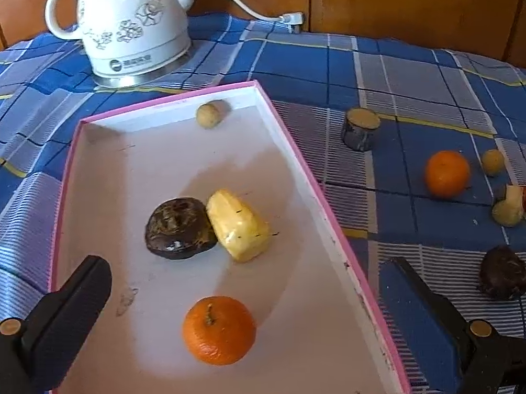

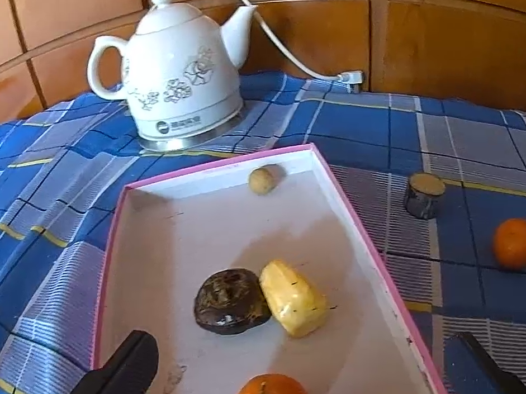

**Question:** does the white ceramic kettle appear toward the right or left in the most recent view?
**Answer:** left

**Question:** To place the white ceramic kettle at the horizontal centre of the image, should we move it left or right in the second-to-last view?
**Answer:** right

